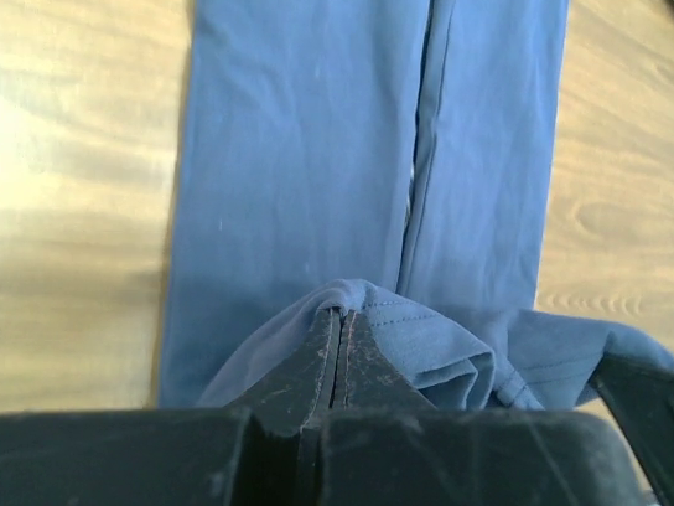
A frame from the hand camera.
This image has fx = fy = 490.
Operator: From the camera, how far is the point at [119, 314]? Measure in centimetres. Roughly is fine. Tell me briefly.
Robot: Around 21 centimeters.
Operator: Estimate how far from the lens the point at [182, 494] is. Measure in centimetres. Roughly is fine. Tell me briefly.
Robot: I'd say 3 centimeters.
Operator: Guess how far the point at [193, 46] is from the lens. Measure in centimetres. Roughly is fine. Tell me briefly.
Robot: 22 centimeters, roughly.
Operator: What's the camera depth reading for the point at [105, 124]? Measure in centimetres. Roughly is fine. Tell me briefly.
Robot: Approximately 20 centimeters.
